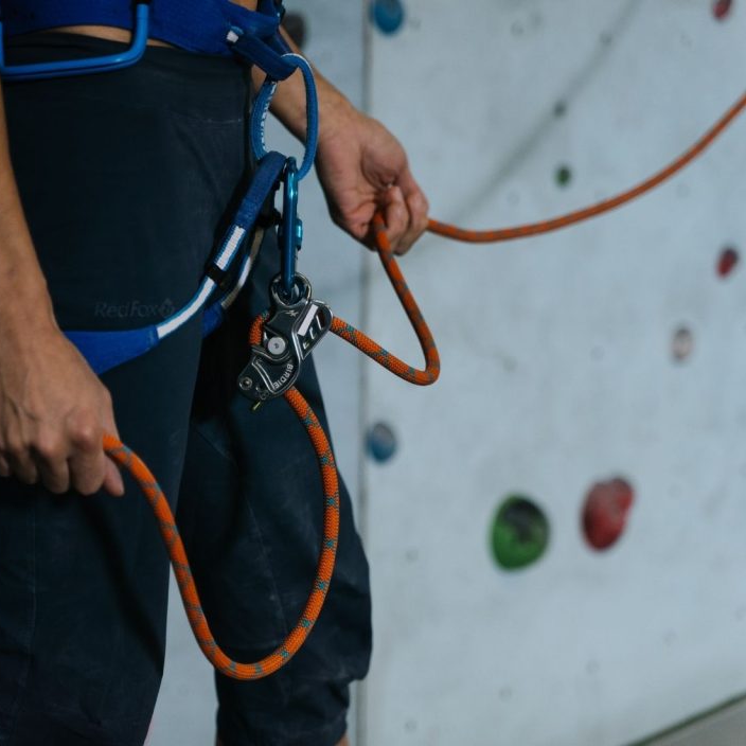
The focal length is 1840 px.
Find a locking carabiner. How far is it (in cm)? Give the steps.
Position in the image: (288, 231)
Edge pixels: (287, 301), (290, 158)
Size in the image = sqrt((290 - 287)**2 + (301 - 158)**2) = 143 px
True size ~ 11.0 cm
Depth = focal length * true size / size in the image = 1840 * 11.0 / 143 = 141.5 cm
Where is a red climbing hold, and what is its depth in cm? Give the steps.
Position in the image: (606, 512)
Edge pixels: (593, 548), (619, 478)
Size in the image = sqrt((619 - 593)**2 + (548 - 478)**2) = 75 px
True size ~ 10.0 cm
Depth = focal length * true size / size in the image = 1840 * 10.0 / 75 = 245.3 cm
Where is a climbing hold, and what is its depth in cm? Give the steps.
Position in the image: (518, 532)
Edge pixels: (513, 569), (524, 496)
Size in the image = sqrt((524 - 513)**2 + (569 - 496)**2) = 74 px
True size ~ 9.6 cm
Depth = focal length * true size / size in the image = 1840 * 9.6 / 74 = 238.7 cm
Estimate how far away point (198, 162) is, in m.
1.36
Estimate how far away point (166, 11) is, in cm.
133.4
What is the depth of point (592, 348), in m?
2.40
